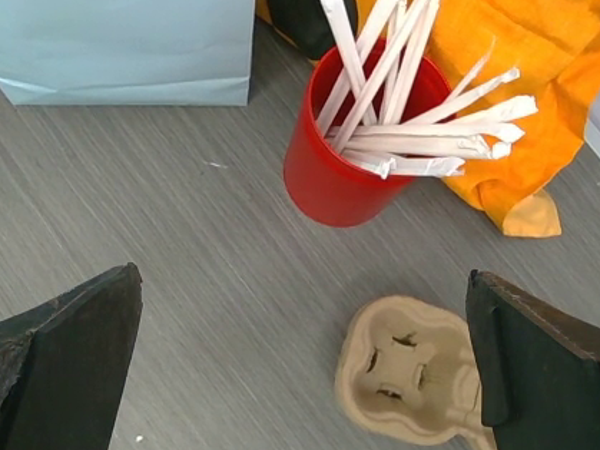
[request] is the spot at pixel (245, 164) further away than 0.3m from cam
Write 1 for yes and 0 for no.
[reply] 1
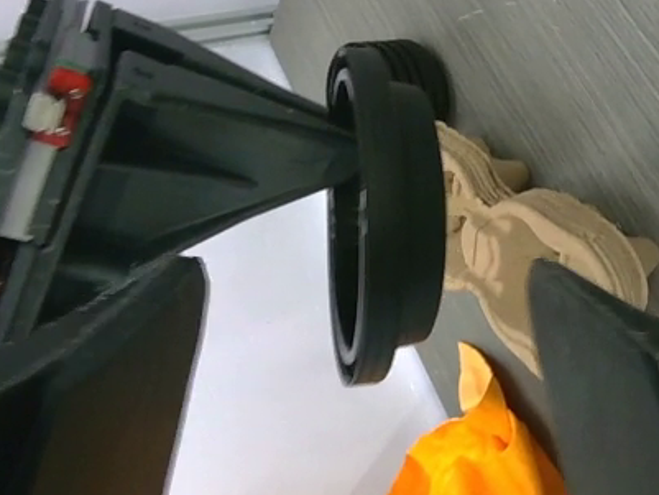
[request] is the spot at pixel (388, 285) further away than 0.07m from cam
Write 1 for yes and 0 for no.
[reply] 1
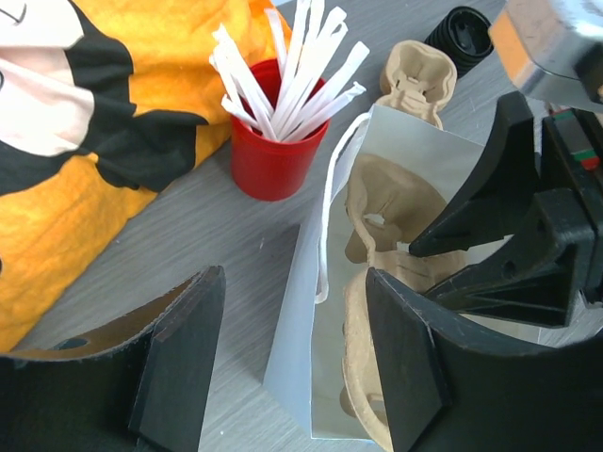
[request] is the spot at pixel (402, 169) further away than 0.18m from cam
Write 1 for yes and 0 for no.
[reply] 1
